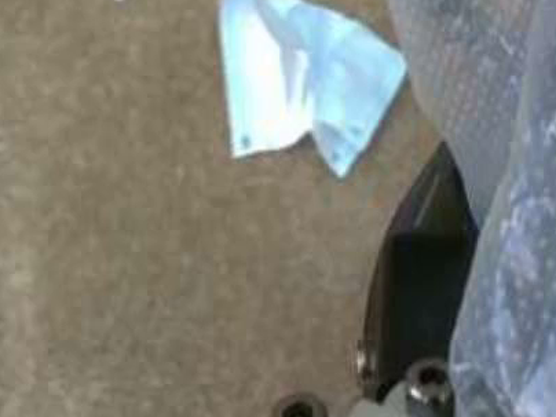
(1) From where this photo was taken, how far away is pixel (134, 291)?
Solution: around 43 cm
(2) From where this photo was taken, how far away is pixel (304, 317)?
Solution: around 42 cm
(3) From where this photo was taken, how far away is pixel (7, 35)?
Solution: around 50 cm
(4) From where this photo was taken, how far away is pixel (80, 101)?
Solution: around 48 cm
(5) From where this photo was taken, how far away is pixel (88, 62)?
Solution: around 49 cm
(6) From where this photo was taken, how far away is pixel (117, 333)?
Solution: around 42 cm
(7) Give the depth of pixel (335, 112) relative to the camera.
Solution: around 43 cm
